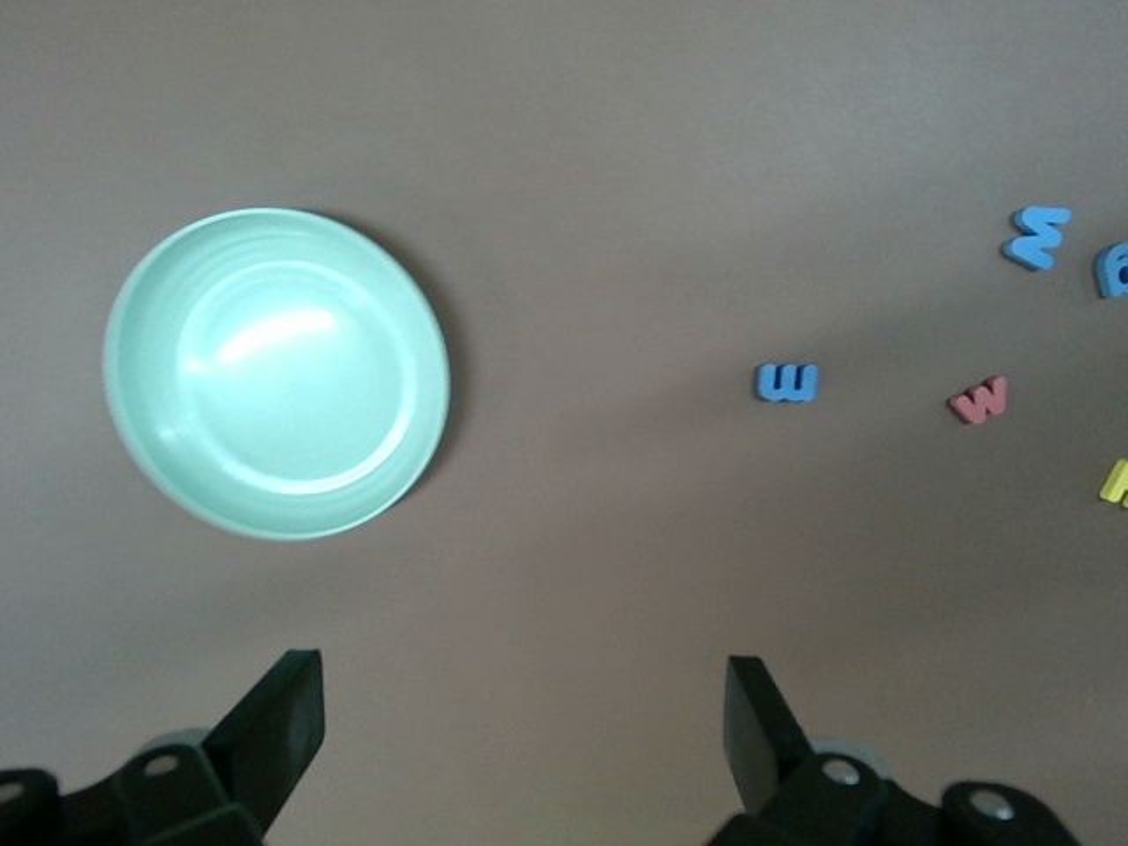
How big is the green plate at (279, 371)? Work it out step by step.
Real size ≈ 20.0 cm
Edge pixels: (104, 373), (448, 373)
Apparent size = 448 - 104 = 344 px
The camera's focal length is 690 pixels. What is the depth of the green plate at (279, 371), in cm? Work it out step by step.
Distance from the camera = focal length · real size / apparent size = 690 · 20.0 / 344 = 40.1 cm
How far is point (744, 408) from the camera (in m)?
0.46
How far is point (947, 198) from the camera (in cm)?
43.4
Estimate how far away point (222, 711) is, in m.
0.48
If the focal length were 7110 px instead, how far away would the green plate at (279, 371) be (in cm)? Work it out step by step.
Distance from the camera = focal length · real size / apparent size = 7110 · 20.0 / 344 = 413.4 cm
